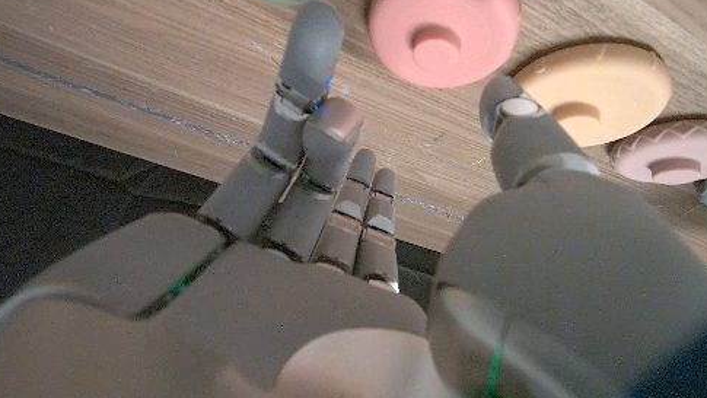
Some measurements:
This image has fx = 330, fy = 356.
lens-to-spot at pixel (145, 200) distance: 615 mm
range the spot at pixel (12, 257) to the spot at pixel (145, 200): 203 mm
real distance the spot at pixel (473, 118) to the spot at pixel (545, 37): 90 mm
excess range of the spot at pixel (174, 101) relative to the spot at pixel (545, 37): 184 mm
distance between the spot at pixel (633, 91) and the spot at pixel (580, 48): 40 mm
